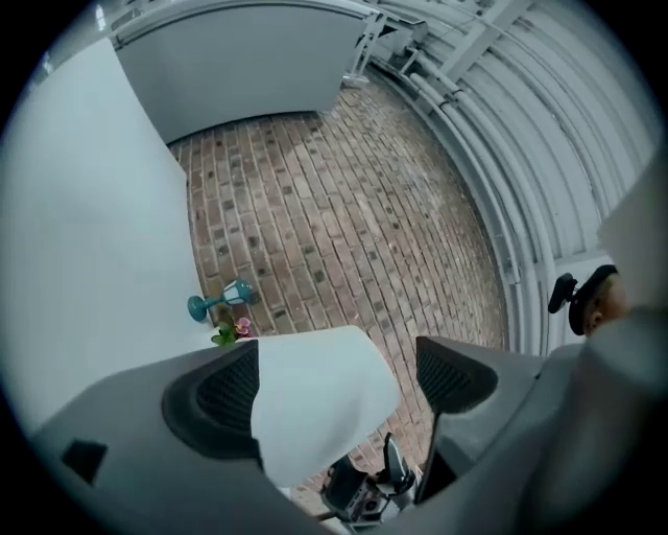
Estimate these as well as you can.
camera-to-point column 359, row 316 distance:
56 centimeters.
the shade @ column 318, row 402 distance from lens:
12 centimeters.
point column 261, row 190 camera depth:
54 centimeters.
